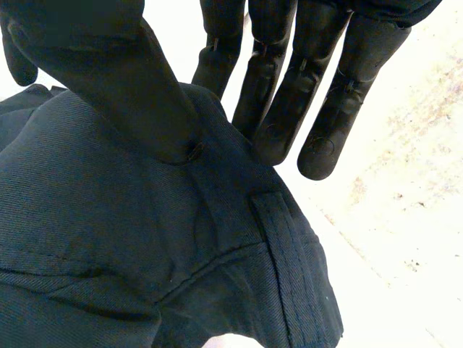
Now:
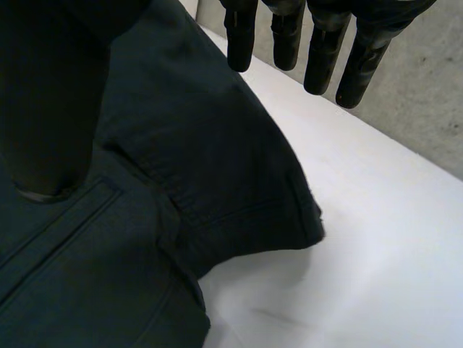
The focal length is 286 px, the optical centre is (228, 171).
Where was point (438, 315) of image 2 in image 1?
out of view
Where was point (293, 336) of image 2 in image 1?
out of view
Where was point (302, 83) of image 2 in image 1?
hidden
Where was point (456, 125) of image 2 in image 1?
[417, 263]
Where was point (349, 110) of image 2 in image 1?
hidden
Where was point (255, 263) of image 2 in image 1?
out of view
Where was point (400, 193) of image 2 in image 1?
[364, 325]
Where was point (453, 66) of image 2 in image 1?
[423, 211]
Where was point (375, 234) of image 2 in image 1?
out of view
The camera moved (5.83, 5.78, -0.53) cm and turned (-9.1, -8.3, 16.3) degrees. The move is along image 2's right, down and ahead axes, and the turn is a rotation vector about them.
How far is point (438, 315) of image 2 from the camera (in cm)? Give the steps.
In image 1: out of view, so can't triangulate
Depth by eye ≈ 26.2 cm
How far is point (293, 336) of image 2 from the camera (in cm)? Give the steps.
In image 1: out of view, so can't triangulate
Depth by eye ≈ 21.2 cm
